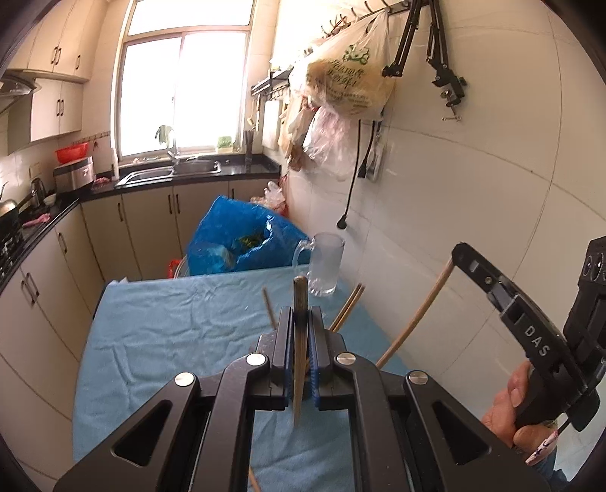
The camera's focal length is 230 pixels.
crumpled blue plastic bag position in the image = (235, 238)
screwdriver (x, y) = no screwdriver visible
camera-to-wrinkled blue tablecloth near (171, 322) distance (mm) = 462
